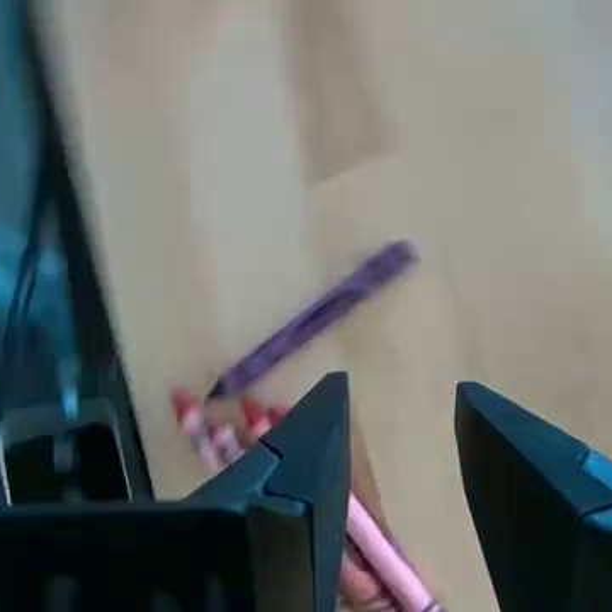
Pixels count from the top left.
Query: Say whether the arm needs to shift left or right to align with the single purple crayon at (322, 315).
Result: left
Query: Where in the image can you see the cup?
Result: Not in view
